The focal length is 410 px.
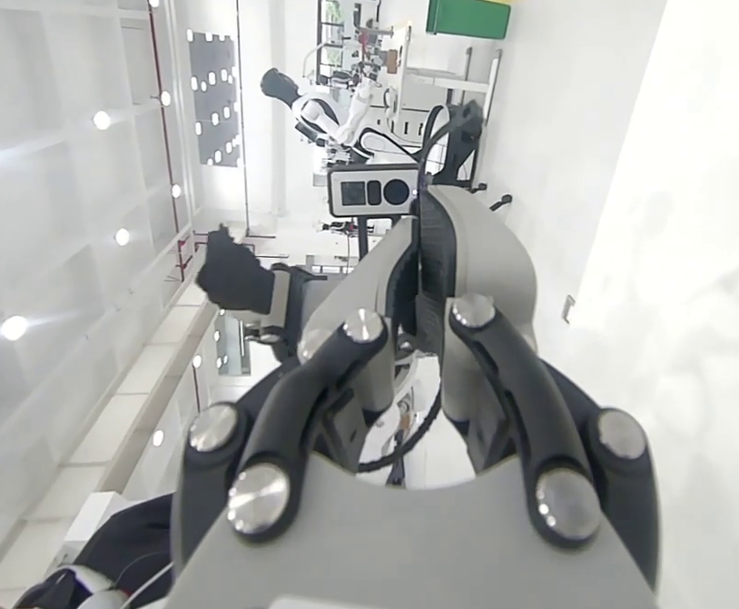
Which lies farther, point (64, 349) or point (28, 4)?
point (64, 349)

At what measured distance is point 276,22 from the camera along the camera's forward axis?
6073mm

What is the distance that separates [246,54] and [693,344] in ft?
25.580

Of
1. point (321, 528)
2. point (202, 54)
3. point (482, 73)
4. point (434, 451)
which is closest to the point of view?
point (321, 528)

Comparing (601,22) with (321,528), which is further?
(601,22)

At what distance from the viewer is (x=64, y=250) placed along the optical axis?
16.959 ft

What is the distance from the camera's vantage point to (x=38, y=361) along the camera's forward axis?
17.162ft

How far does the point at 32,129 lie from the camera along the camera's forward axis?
14.669ft

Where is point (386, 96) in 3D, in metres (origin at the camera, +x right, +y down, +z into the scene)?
(0.108, -1.380, 2.459)

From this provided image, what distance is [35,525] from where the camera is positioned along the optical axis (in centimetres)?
539.5

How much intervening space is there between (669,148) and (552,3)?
1932 millimetres

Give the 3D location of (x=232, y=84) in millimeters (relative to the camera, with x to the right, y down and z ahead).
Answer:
(-2363, -3803, 6603)

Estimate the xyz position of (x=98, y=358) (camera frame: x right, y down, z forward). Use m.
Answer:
(-3.520, 0.582, 6.107)

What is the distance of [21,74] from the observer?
4225 mm

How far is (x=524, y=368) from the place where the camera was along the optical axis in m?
0.078

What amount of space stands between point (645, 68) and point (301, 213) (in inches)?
268.42

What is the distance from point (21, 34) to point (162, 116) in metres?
2.417

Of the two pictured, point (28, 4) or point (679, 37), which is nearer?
point (679, 37)

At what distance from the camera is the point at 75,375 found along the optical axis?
577.6 cm

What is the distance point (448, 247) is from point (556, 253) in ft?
5.869

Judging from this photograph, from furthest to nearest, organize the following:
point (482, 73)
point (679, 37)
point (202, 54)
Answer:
1. point (202, 54)
2. point (482, 73)
3. point (679, 37)

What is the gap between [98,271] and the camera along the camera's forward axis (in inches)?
229.54

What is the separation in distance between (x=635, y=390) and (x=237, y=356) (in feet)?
24.760
